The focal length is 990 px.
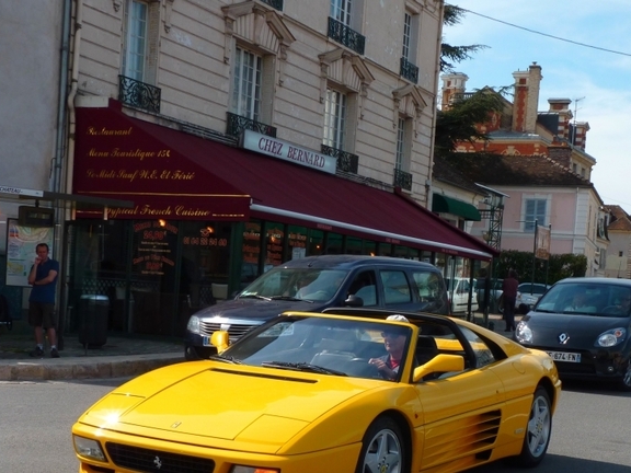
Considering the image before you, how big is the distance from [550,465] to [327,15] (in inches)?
702

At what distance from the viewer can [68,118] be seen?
56.0 ft

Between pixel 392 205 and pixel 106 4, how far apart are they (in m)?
10.8

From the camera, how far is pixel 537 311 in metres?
15.5

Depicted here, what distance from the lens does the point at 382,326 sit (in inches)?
270

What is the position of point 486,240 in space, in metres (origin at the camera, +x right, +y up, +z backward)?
(6.78, -0.15, -39.13)

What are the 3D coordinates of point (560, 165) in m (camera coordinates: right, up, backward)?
(14.32, 4.13, -57.86)

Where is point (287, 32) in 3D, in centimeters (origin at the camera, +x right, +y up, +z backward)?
(-64, 466, -2258)

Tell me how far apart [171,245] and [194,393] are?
459 inches

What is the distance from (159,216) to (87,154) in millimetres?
1825

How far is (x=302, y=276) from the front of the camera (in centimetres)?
1367

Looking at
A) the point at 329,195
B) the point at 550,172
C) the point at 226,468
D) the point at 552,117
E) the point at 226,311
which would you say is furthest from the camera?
the point at 552,117

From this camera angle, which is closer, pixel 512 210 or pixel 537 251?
pixel 537 251

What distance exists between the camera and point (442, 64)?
41982mm

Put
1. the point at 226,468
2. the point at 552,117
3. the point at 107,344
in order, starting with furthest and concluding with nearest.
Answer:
1. the point at 552,117
2. the point at 107,344
3. the point at 226,468

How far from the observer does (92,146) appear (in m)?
17.2

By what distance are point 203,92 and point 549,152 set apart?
154ft

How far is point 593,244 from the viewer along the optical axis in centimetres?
6135

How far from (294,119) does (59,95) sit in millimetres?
7713

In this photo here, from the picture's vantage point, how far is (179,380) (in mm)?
6284

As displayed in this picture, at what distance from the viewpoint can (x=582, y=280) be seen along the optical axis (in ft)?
51.9

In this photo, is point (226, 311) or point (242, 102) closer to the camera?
point (226, 311)
